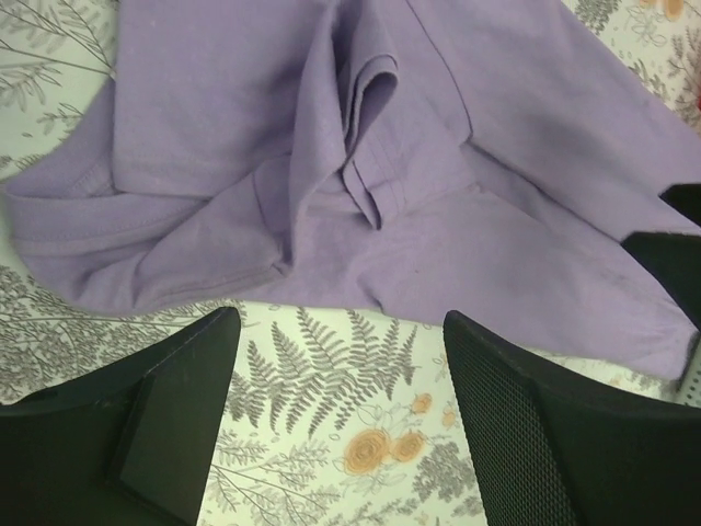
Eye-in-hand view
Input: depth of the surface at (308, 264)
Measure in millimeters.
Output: 252 mm
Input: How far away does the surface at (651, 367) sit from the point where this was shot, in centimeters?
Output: 50.3 cm
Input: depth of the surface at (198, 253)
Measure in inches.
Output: 7.7 in
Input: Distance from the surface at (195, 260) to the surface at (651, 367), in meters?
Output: 0.545 m
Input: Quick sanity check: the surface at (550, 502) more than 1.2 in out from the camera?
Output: yep
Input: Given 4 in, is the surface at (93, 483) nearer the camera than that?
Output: yep
